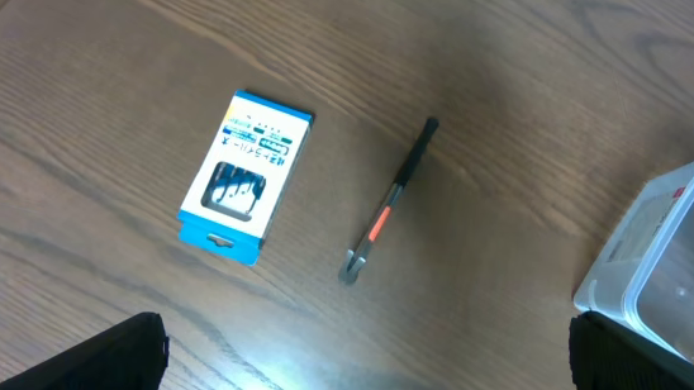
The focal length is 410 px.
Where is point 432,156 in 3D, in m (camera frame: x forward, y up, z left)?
(0.411, 0.039, -0.087)

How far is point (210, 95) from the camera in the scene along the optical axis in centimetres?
42.1

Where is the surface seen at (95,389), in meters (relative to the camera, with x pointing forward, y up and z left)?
(0.076, -0.035, 0.045)

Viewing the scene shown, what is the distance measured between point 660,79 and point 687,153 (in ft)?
0.290

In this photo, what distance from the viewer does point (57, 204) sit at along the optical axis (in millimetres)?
396

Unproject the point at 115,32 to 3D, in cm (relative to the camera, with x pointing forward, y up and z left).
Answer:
(43.3, 16.9, 23.9)

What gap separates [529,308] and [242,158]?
30.4 cm

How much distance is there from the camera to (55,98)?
417 millimetres

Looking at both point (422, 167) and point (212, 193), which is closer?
point (212, 193)

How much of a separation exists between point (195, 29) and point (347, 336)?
34.6 cm

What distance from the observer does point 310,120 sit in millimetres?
398

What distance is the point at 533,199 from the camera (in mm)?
404

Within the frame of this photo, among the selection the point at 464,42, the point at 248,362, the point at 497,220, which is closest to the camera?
the point at 248,362

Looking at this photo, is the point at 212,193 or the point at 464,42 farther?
the point at 464,42

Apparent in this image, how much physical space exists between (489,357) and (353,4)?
1.267ft

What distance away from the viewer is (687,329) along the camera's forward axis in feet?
1.244

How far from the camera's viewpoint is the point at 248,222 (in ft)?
1.226

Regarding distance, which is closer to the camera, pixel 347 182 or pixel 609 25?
pixel 347 182

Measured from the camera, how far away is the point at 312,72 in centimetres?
42.8

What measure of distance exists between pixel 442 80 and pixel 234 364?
341 mm

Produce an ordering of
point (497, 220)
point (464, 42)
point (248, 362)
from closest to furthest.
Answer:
point (248, 362)
point (497, 220)
point (464, 42)

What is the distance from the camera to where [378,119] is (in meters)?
0.419
